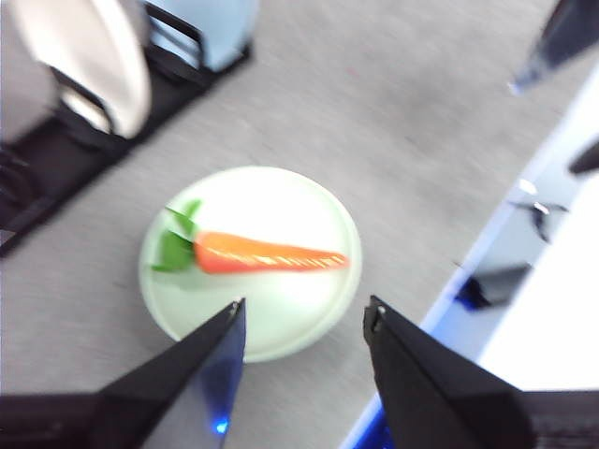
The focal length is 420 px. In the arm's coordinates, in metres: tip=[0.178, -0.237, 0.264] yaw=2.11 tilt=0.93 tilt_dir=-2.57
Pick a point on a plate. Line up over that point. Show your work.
Plate: at (260, 203)
Where the gripper would land: (319, 428)
Error right in the picture ≈ -0.059 m
Error up in the picture ≈ 0.216 m
Picture right, in the arm's axes = (cos(yaw), sin(yaw)) = (cos(2.11), sin(2.11)) = (-0.513, 0.858)
Picture up, in the arm's axes = (-sin(yaw), cos(yaw)) = (-0.858, -0.513)
Move = error right · picture right + error up · picture up = -0.059 · (-0.513, 0.858) + 0.216 · (-0.858, -0.513) = (-0.155, -0.161) m
Target = tip + move = (0.178, -0.237) + (-0.155, -0.161) = (0.023, -0.398) m
Distance to move = √((-0.155)² + (-0.161)²) = 0.223 m
Lined up before the move (within 0.02 m)? 0.223 ≥ 0.02, so no
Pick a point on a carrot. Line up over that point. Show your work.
Carrot: at (221, 253)
Where the gripper would land: (319, 428)
Error right in the picture ≈ -0.089 m
Error up in the picture ≈ 0.147 m
Picture right, in the arm's axes = (cos(yaw), sin(yaw)) = (cos(2.11), sin(2.11)) = (-0.513, 0.858)
Picture up, in the arm's axes = (-sin(yaw), cos(yaw)) = (-0.858, -0.513)
Move = error right · picture right + error up · picture up = -0.089 · (-0.513, 0.858) + 0.147 · (-0.858, -0.513) = (-0.080, -0.152) m
Target = tip + move = (0.178, -0.237) + (-0.080, -0.152) = (0.098, -0.389) m
Distance to move = √((-0.080)² + (-0.152)²) = 0.172 m
Lined up before the move (within 0.02 m)? 0.172 ≥ 0.02, so no
